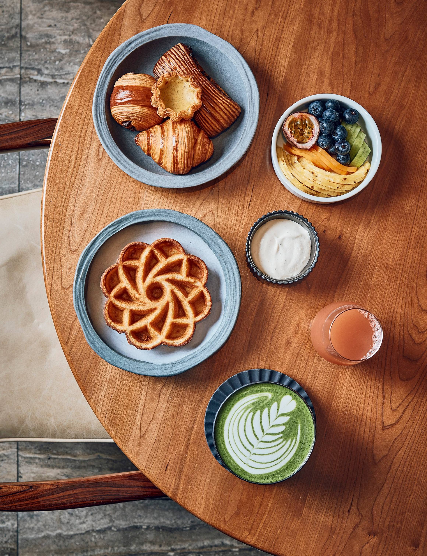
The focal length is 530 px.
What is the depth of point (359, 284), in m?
0.742
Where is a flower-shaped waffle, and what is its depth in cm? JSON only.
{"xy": [156, 294], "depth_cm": 73.9}
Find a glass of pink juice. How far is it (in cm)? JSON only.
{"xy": [346, 333], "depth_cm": 69.5}
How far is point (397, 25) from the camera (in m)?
0.759
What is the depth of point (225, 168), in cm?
71.2
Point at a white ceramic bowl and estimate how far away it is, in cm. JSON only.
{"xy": [366, 128], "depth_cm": 72.7}
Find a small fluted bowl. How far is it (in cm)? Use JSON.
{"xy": [298, 221], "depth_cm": 72.8}
